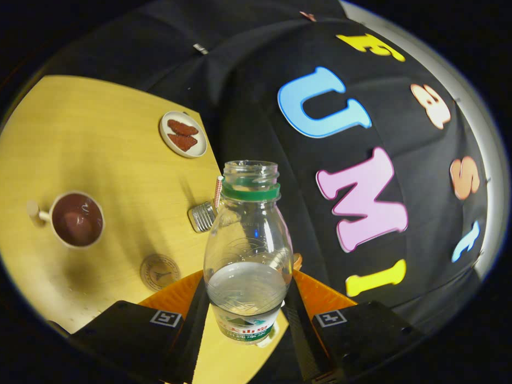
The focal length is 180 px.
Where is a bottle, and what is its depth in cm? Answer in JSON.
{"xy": [248, 263], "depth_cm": 9.7}
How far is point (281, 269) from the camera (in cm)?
10.1
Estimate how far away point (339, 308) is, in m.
0.074
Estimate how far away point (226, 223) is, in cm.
10.2
